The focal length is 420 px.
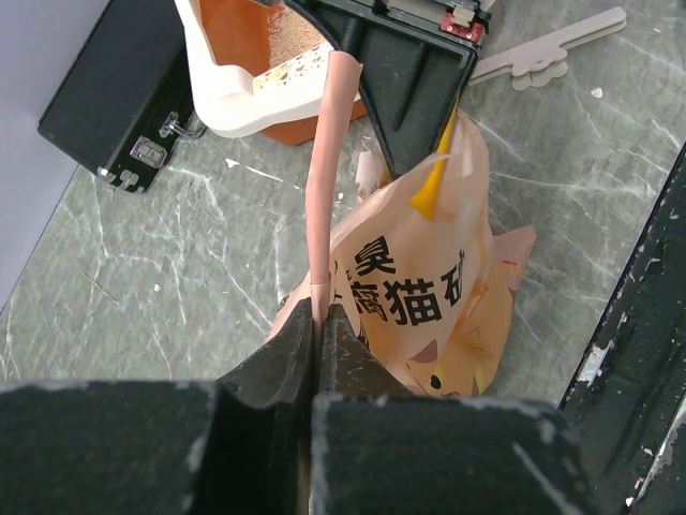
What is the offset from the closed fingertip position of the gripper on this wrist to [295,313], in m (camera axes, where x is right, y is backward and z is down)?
(-0.008, 0.021, -0.001)

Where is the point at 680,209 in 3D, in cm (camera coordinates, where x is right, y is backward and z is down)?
(25.2, -30.9, -3.8)

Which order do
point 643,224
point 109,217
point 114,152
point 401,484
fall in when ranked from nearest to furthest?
point 401,484 < point 643,224 < point 114,152 < point 109,217

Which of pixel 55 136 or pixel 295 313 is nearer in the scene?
pixel 295 313

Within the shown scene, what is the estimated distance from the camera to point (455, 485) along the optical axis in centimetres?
3.0

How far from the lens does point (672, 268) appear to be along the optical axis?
302mm

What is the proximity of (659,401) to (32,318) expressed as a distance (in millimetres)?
742

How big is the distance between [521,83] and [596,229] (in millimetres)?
152

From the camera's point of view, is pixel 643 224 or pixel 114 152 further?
pixel 114 152

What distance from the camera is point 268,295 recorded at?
444mm

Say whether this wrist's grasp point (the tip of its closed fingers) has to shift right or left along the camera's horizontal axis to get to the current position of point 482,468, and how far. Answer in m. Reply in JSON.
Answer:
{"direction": "right", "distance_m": 0.016}

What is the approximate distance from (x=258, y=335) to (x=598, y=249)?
320 millimetres

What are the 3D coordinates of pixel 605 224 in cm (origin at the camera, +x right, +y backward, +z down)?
(20.8, -32.8, -2.8)

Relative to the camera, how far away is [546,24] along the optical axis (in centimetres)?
38.6

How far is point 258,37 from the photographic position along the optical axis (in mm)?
509

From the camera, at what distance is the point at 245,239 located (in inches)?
18.65

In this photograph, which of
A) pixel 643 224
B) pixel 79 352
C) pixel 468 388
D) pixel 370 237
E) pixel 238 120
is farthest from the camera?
pixel 79 352

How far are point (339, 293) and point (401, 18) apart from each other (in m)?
0.14

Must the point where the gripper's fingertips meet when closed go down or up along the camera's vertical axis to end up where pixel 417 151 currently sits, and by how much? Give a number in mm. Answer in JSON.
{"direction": "up", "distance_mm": 77}

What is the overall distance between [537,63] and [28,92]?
25.57 inches

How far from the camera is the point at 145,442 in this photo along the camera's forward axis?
0.03m

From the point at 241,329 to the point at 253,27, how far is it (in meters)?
0.36

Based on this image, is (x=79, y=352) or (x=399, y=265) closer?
(x=399, y=265)

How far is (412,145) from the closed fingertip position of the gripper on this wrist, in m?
0.12

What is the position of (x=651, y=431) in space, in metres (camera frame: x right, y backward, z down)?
(0.213, -0.285, 0.118)

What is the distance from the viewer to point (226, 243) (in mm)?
484

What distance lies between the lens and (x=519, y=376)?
0.33 meters
